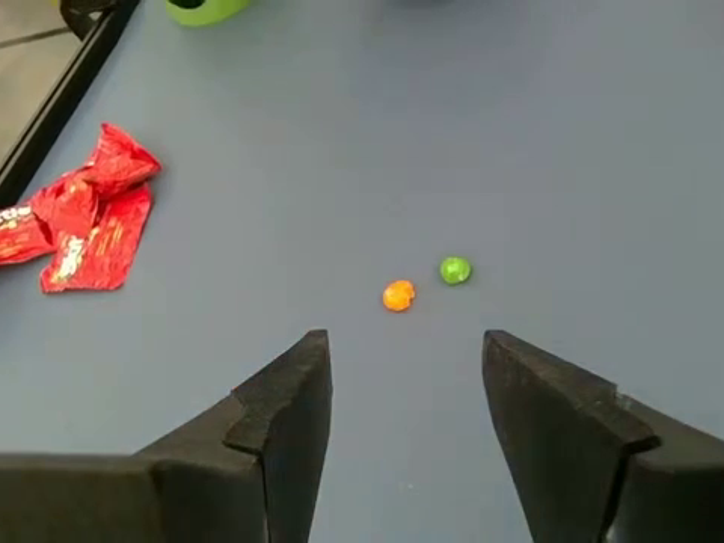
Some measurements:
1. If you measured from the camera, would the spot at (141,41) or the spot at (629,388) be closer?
The spot at (629,388).
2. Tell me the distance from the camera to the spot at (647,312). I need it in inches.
8.2 inches.
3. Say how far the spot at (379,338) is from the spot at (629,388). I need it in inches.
4.4 inches.
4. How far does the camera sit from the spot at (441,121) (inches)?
12.1 inches.
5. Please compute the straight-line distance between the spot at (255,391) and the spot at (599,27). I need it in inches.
13.1 inches.
